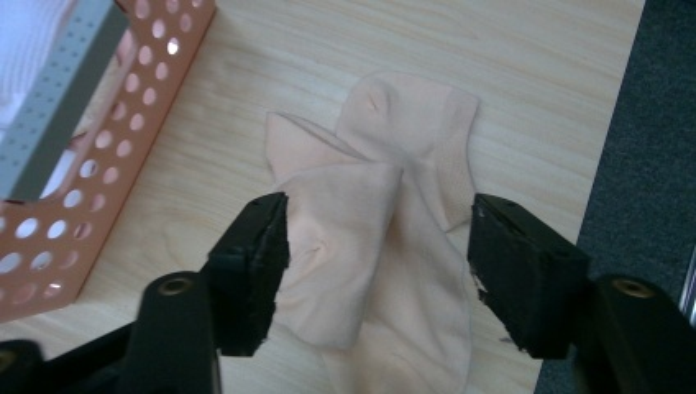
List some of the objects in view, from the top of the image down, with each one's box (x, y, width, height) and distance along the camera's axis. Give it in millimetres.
1. pink plastic basket: [0, 0, 215, 322], 157 mm
2. beige sock: [268, 74, 210, 320], 187 mm
3. beige sock: [266, 113, 136, 235], 175 mm

